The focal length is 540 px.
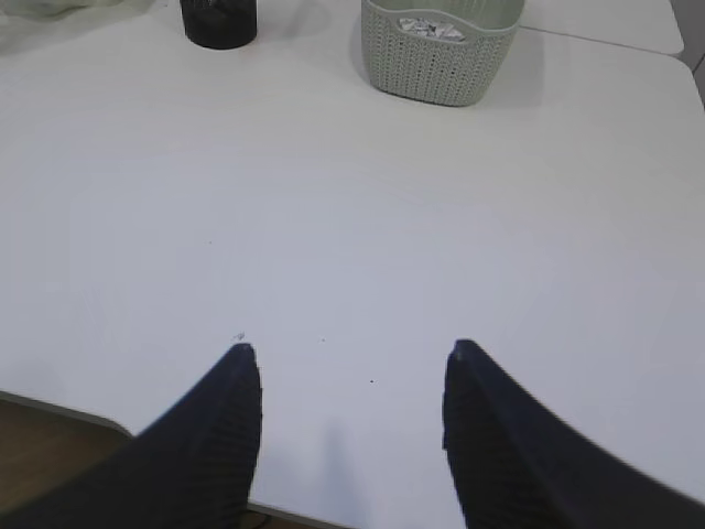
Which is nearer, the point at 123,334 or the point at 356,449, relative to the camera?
the point at 356,449

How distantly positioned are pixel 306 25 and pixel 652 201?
411mm

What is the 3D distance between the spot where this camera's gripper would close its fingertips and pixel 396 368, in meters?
0.251

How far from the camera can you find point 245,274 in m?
0.402

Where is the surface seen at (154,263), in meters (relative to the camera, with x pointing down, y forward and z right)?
(0.016, 0.402, -0.148)

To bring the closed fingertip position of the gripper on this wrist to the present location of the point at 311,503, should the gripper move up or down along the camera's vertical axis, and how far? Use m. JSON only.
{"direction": "down", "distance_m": 0.122}

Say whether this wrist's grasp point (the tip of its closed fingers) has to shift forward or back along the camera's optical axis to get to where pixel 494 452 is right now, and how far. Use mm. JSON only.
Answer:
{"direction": "back", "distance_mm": 34}

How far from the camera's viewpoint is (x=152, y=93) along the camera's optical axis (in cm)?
52.7

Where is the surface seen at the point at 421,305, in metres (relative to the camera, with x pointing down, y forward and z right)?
(0.046, 0.397, 0.049)

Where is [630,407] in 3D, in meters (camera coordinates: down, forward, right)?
(0.108, 0.360, 0.182)

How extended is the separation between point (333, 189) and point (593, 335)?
0.233m

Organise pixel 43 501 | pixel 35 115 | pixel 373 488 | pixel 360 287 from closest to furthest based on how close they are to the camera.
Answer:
pixel 43 501, pixel 373 488, pixel 360 287, pixel 35 115

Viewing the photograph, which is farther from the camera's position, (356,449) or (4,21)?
(4,21)

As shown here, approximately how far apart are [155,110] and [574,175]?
0.394 m

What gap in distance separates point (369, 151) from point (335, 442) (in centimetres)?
26.8

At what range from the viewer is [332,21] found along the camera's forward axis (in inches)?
25.20

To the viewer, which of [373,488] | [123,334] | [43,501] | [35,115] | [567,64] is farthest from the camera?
[567,64]

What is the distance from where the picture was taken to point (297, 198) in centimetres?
45.5

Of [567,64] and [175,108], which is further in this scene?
[567,64]

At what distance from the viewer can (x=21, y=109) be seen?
0.496m

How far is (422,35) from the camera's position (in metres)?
0.486

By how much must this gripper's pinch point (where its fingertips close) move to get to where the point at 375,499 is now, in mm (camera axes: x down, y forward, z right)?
(122, 192, 13)

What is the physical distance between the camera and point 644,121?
0.563m

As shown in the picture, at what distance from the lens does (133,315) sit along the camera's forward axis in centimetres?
37.4

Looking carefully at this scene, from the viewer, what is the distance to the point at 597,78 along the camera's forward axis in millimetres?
607

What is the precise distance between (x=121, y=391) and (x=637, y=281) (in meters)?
0.383

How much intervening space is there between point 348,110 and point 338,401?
301 millimetres
